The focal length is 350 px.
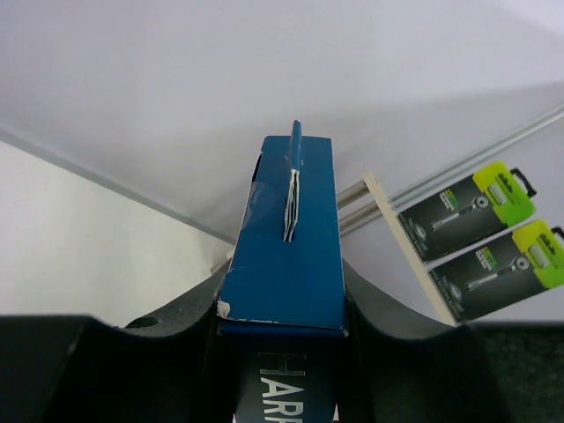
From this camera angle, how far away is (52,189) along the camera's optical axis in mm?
449

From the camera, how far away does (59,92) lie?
1.401ft

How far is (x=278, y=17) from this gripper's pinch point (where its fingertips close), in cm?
38.5

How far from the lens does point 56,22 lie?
1.200 ft

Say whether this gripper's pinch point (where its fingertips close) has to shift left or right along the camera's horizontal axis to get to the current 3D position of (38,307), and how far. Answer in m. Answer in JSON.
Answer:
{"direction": "left", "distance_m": 0.261}

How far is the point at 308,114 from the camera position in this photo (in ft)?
1.90

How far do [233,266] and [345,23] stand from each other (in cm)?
46.2

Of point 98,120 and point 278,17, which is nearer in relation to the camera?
point 278,17

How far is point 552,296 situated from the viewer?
0.64m

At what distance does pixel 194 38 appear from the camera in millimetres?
421

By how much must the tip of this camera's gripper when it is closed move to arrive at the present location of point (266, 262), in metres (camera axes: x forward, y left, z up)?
(-0.048, 0.004, 0.004)

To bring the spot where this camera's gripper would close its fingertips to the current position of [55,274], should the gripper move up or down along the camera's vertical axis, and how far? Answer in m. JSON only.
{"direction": "down", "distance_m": 0.053}

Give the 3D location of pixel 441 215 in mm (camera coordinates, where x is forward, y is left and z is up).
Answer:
(571, -257, -4)

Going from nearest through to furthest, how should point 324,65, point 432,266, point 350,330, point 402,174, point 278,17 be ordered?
point 350,330 → point 278,17 → point 324,65 → point 432,266 → point 402,174

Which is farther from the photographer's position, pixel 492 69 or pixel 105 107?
pixel 492 69

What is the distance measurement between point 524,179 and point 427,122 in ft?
0.69

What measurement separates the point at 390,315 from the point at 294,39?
1.510 ft

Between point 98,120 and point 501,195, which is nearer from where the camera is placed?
point 98,120

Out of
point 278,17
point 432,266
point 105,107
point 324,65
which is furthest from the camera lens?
point 432,266

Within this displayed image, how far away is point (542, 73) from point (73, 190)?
847 millimetres

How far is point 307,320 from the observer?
0.280ft

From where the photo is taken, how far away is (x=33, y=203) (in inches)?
16.37

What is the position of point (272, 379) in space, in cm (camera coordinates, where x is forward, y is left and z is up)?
(9.4, 0.4, -4.6)

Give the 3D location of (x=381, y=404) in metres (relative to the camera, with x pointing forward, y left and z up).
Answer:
(0.064, -0.017, -0.036)

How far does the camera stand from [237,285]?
0.307ft

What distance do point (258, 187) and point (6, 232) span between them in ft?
1.25
